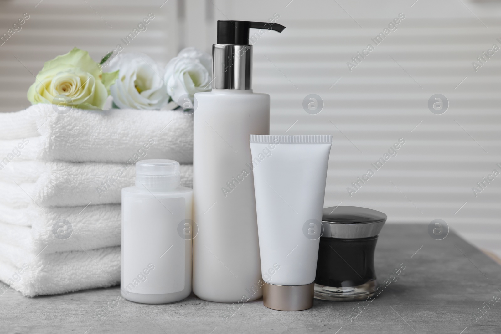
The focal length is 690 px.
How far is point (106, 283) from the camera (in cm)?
54.6
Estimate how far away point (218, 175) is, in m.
0.509
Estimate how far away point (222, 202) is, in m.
0.510
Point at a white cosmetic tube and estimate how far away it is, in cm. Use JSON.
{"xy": [288, 214], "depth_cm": 49.0}
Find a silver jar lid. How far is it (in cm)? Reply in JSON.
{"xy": [352, 222], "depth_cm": 50.7}
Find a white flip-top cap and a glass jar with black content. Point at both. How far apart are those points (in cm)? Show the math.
White flip-top cap: pixel (157, 174), depth ≈ 50.8 cm
Glass jar with black content: pixel (348, 253), depth ≈ 51.3 cm
Gap across the image ≈ 15.3 cm
Depth gap = 51.3 - 50.8 = 0.5 cm
Distance = √(gap across the image² + depth gap²) = √(15.3² + 0.5²) = 15.3 cm
